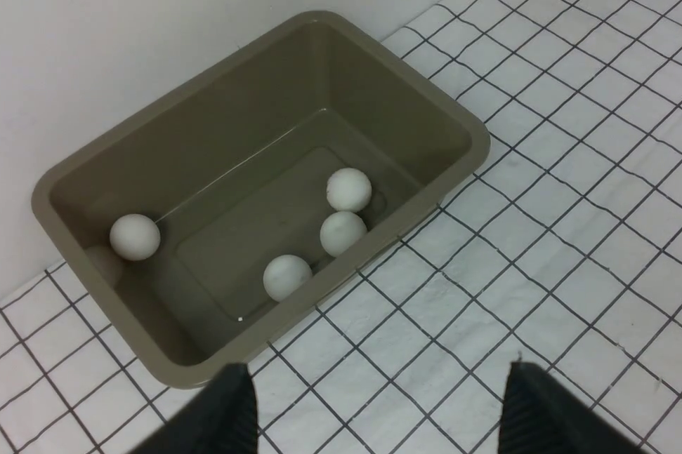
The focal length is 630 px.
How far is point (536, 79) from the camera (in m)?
0.64
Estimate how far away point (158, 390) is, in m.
0.50
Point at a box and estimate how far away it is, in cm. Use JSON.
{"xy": [227, 101], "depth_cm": 55.3}
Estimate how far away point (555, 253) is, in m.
0.54
